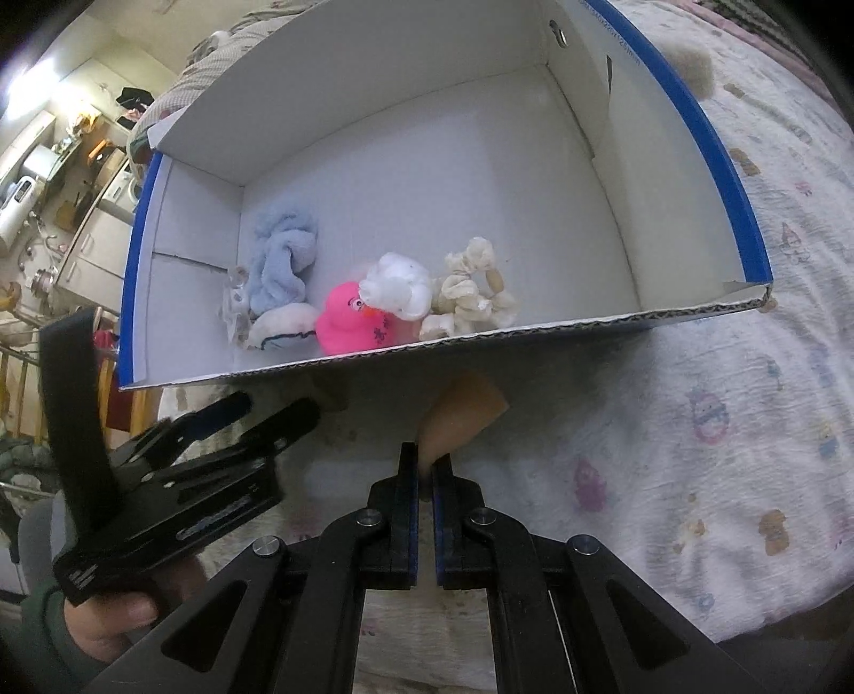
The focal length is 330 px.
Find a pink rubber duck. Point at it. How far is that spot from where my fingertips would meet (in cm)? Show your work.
Where the fingertips would meet: at (427, 460), depth ~ 12.9 cm
Pink rubber duck: at (348, 326), depth ~ 17.8 cm
Forward = object depth - fingertip depth = 17.8 - 12.9 = 4.9 cm
Right of the fingertips ~ -4.4 cm
Down from the fingertips ~ -6.1 cm
Distance = sqrt(forward**2 + right**2 + down**2) = sqrt(4.9**2 + (-4.4)**2 + (-6.1)**2) = 9.0 cm
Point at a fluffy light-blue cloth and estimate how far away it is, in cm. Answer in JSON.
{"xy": [286, 239], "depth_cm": 20.0}
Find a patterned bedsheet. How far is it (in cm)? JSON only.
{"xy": [701, 444], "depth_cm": 11.5}
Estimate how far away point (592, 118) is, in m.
0.13
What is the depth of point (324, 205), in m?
0.23
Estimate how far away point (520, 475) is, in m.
0.15
